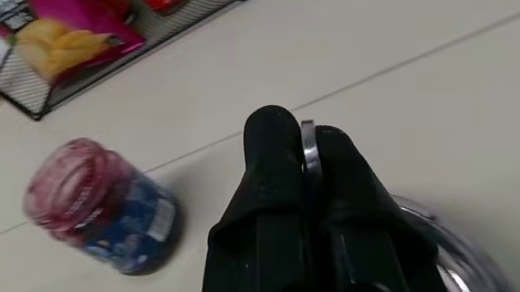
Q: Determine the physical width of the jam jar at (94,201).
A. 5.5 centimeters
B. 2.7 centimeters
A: A
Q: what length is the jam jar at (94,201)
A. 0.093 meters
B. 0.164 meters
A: A
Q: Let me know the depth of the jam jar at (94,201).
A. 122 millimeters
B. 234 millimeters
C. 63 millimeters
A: B
